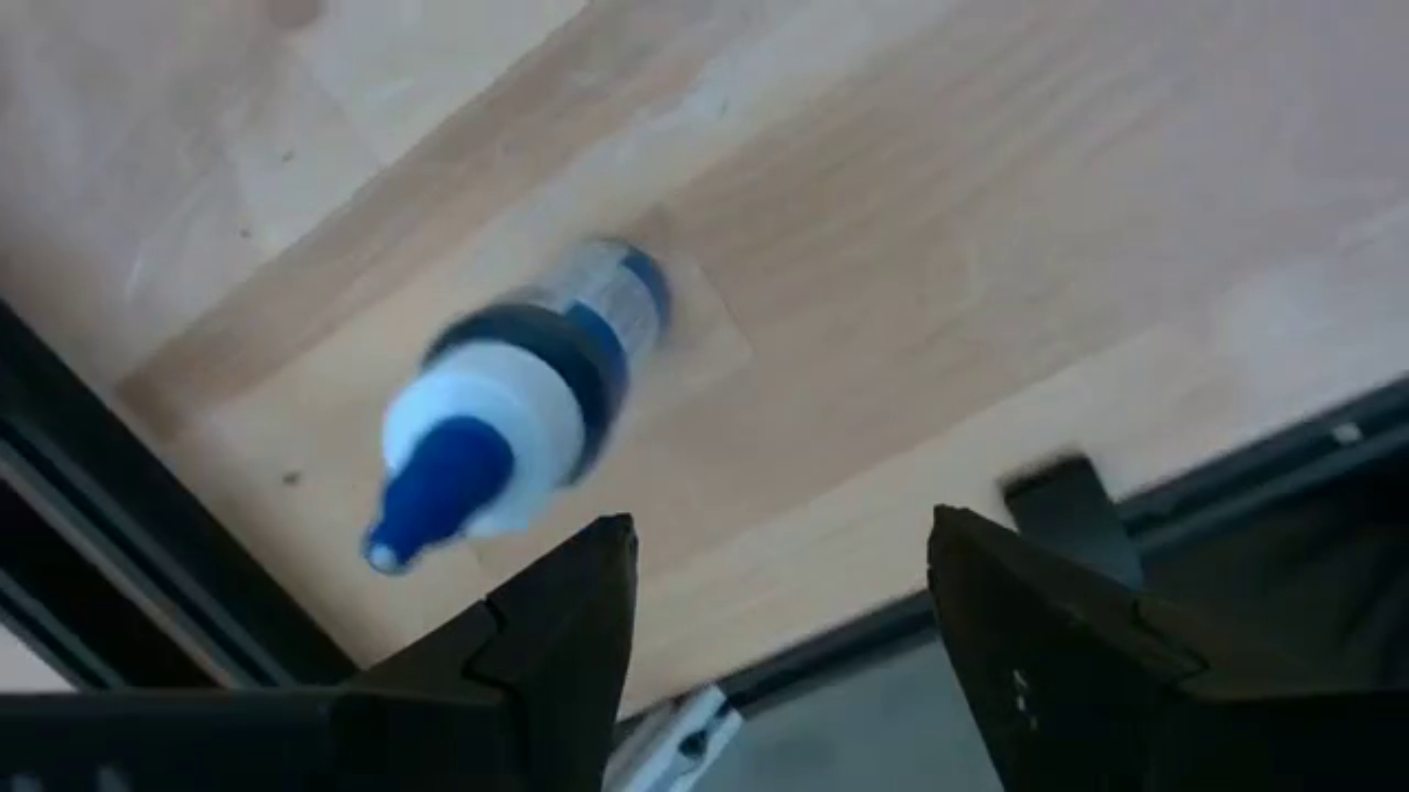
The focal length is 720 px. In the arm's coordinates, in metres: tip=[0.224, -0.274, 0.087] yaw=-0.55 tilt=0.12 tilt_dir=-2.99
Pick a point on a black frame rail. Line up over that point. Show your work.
Black frame rail: pixel (133, 529)
Where the gripper would land: (780, 333)
Error right in the picture ~ -0.194 m
Error up in the picture ~ -0.059 m
Picture right, in the arm's axes = (cos(yaw), sin(yaw)) = (cos(-0.55), sin(-0.55)) = (0.853, -0.523)
Picture up, in the arm's axes = (-sin(yaw), cos(yaw)) = (0.523, 0.853)
Move = error right * picture right + error up * picture up = -0.194 * (0.853, -0.523) + (-0.059) * (0.523, 0.853) = (-0.196, 0.051) m
Target = tip + move = (0.224, -0.274) + (-0.196, 0.051) = (0.028, -0.223) m
Length of the move = sqrt((-0.196)**2 + 0.051**2) = 0.203 m
Lined up to begin with (within 0.02 m)? 0.203 >= 0.02, so no
